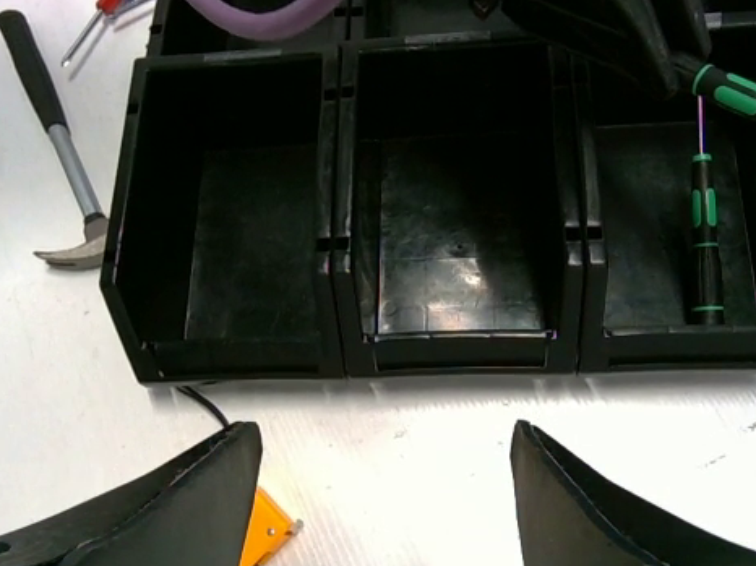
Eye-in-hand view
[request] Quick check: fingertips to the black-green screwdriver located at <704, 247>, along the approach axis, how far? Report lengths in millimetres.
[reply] 190 mm.
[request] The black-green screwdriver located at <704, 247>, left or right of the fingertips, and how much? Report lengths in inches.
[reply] Right 6.5 in.
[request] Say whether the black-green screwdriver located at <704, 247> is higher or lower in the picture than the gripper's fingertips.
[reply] Higher.
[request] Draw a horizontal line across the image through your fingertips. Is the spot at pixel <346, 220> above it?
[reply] Yes.
